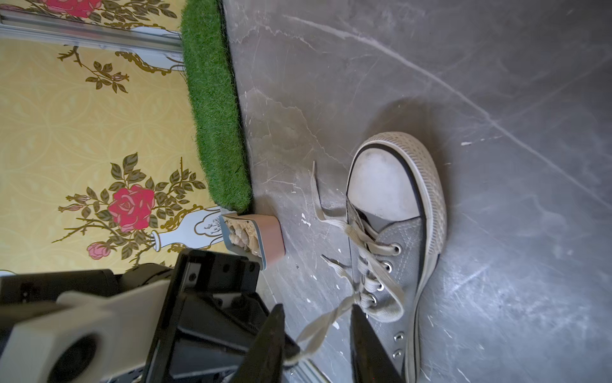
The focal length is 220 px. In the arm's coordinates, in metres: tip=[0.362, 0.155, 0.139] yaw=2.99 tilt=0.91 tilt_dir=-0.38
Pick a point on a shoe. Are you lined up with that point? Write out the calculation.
Shoe: pixel (402, 238)
Where the gripper would land if lowered straight down: (424, 242)
Gap right in the image ≈ -0.011 m
Gap up in the image ≈ 0.001 m
Image right, in the arm's axes = (cos(yaw), sin(yaw)) = (cos(2.99), sin(2.99)) = (-0.989, 0.151)
Image up, in the arm's axes = (-sin(yaw), cos(yaw)) = (-0.151, -0.989)
Move = gap right · image right + gap up · image up = -0.011 · (-0.989, 0.151) + 0.001 · (-0.151, -0.989) = (0.011, -0.003) m
New position = tip + move = (0.362, 0.155) + (0.011, -0.003) = (0.373, 0.152) m
Distance to move = √(0.011² + (-0.003)²) = 0.011 m
Lined up (within 0.02 m)? 0.011 < 0.02, so yes
